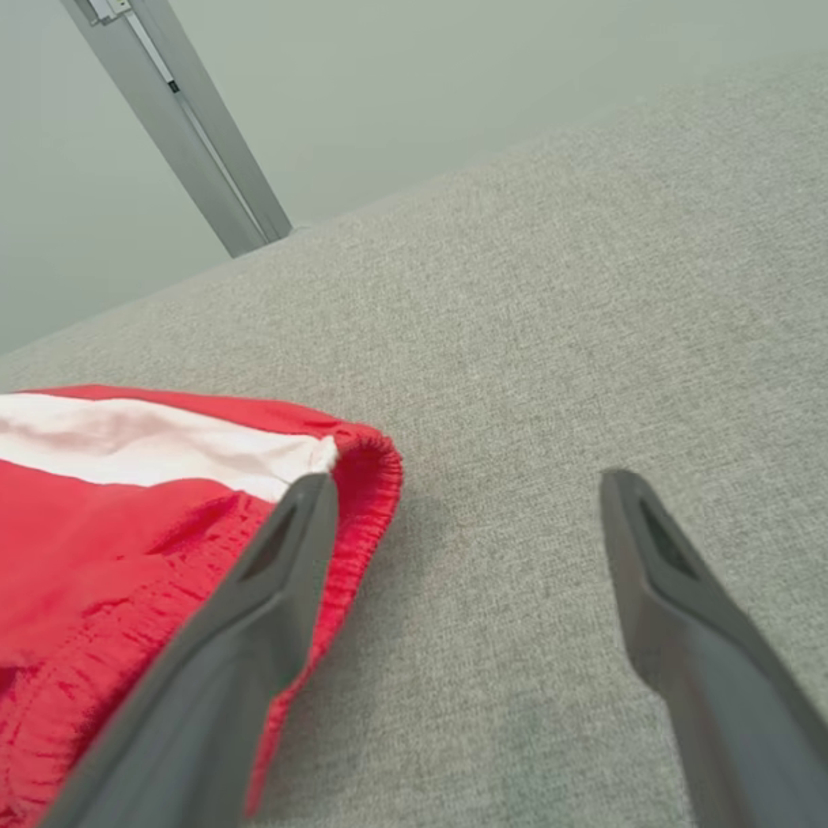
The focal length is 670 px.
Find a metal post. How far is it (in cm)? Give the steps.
Location: (173, 99)
Opposite edges: (132, 110), (202, 63)
Size in pixels = sqrt((202 - 132)^2 + (110 - 63)^2) = 84 px
True size ≈ 7.1 cm
Distance from the camera = focal length * true size / size in pixels = 670 * 7.1 / 84 = 56.6 cm
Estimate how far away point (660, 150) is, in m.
0.290
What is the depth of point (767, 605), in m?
0.147
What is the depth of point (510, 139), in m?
0.618
